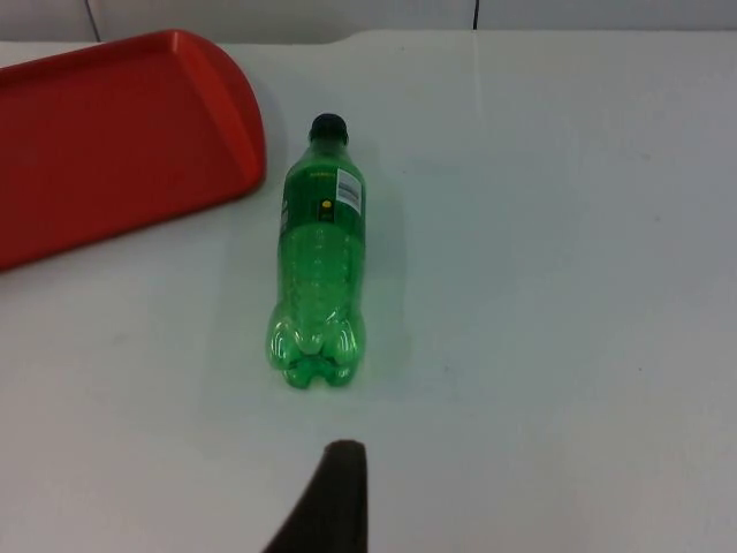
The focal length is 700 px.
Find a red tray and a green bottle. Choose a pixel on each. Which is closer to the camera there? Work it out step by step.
Red tray: at (131, 133), depth ~ 62.1 cm
Green bottle: at (316, 327), depth ~ 42.5 cm
Compare the depths: 42.5 < 62.1
Answer: green bottle
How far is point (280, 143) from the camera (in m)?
0.617
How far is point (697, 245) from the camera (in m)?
0.532
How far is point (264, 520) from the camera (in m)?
0.402
